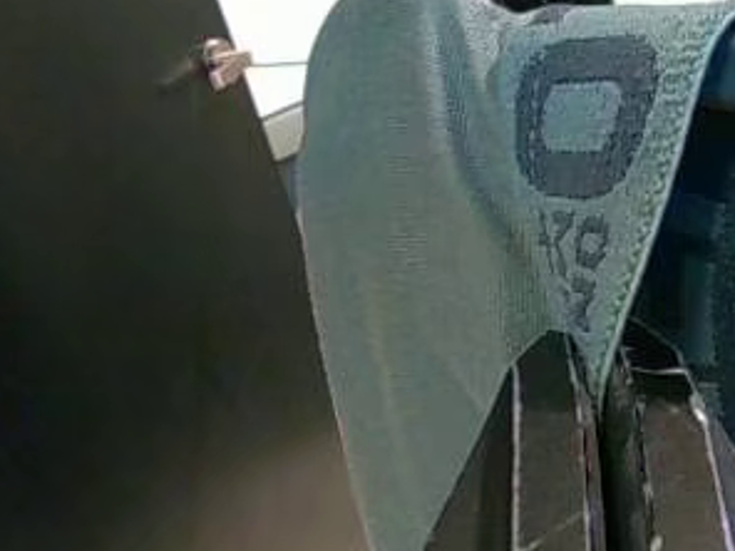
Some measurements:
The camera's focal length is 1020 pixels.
1. At what distance from the camera does pixel (398,55) appear?
14.1 cm
2. Camera-wise, pixel (515,98) or pixel (398,21), which is closer?
Pixel (515,98)
3. Depth-wise, pixel (721,515) or pixel (393,284): which comes first?
Pixel (721,515)
4. how far is it pixel (393,284) to pixel (398,21)
3.9 cm
